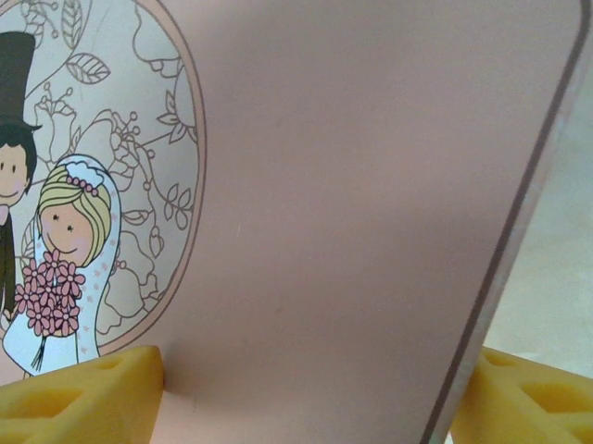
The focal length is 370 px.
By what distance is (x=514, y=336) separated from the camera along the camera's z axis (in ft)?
0.460

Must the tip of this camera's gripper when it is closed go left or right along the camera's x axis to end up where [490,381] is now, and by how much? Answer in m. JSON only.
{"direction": "right", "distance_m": 0.037}

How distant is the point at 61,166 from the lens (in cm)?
10.7

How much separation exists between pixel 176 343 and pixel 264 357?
0.080 feet

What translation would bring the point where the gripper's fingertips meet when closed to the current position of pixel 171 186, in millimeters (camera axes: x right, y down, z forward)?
(-33, -46, 1)

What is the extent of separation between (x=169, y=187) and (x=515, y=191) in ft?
0.261

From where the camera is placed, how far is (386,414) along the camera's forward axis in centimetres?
7.6

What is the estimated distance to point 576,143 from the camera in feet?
0.439

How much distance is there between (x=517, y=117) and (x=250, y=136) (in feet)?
0.185

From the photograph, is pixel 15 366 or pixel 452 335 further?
pixel 15 366

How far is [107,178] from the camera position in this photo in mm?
102

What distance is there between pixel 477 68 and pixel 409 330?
0.055m

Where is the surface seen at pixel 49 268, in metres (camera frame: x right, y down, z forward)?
(-0.074, 0.013, 0.109)

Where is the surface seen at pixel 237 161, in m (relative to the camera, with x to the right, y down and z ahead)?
(-0.014, -0.016, 0.088)

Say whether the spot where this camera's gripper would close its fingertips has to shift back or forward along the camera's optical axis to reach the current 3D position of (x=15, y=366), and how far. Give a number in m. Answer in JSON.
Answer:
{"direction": "forward", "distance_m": 0.019}

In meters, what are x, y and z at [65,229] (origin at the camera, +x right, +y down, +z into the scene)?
(-0.068, 0.001, 0.107)

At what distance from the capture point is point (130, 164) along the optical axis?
99mm

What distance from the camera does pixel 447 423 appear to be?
0.073 m

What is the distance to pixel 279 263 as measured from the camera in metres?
0.084

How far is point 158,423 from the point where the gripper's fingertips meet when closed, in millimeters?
40

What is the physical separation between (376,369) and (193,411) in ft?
0.157

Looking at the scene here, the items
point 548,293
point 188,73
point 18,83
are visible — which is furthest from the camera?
point 548,293

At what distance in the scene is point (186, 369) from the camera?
92 millimetres

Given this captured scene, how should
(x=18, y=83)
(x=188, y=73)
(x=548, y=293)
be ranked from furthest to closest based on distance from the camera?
1. (x=548, y=293)
2. (x=18, y=83)
3. (x=188, y=73)

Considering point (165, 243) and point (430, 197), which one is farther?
point (165, 243)

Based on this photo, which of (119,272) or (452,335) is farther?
(119,272)

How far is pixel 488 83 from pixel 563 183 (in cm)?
9.0
